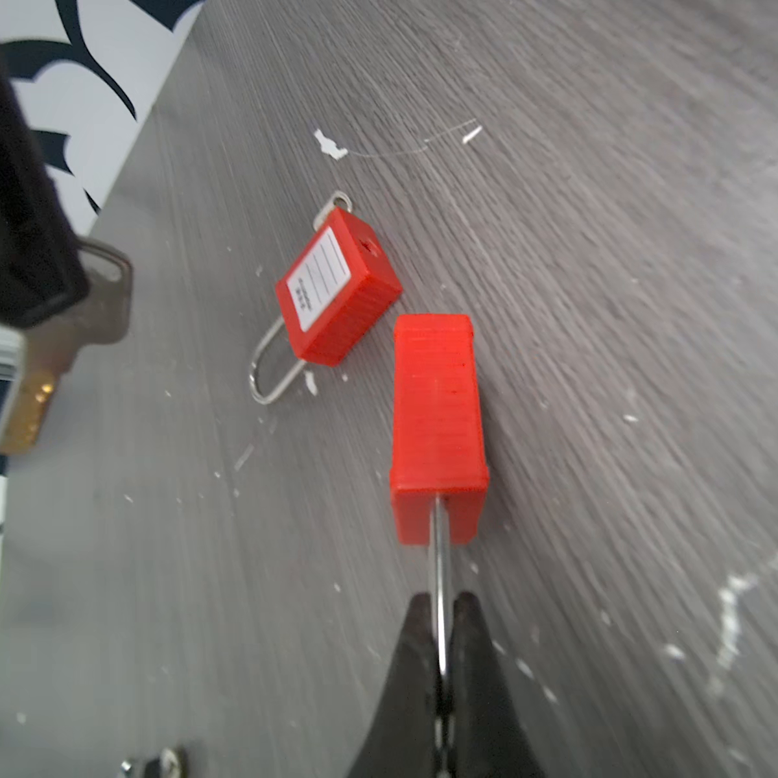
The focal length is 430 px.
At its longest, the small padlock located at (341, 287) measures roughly 82 mm.
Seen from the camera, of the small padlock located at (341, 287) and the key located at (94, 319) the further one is the small padlock.
